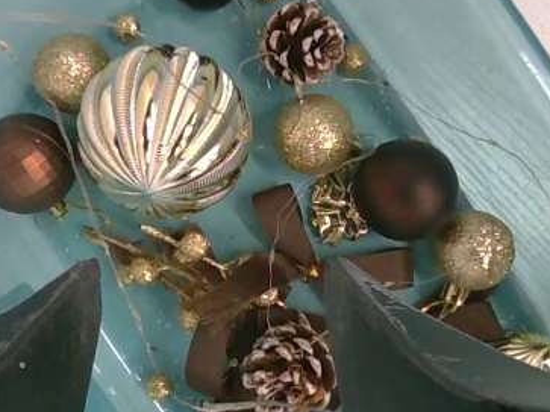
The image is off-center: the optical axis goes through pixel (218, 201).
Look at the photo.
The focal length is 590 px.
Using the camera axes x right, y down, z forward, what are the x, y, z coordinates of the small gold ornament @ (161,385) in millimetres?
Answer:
(-29, 93, 299)
